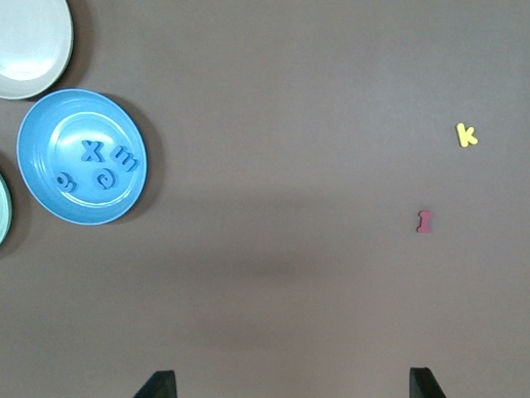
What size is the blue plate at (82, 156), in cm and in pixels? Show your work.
Real size ≈ 19.6 cm
Opposite edges: (82, 90), (82, 224)
Size in pixels = 224 - 90 = 134 px
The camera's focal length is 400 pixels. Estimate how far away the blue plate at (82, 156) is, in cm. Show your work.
Distance = focal length · real size / size in pixels = 400 · 19.6 / 134 = 58.5 cm
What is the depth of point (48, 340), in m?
0.673
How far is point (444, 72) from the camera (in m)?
0.543
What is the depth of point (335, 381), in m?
0.649
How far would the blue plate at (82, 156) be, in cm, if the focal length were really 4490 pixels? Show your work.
Distance = focal length · real size / size in pixels = 4490 · 19.6 / 134 = 656.7 cm
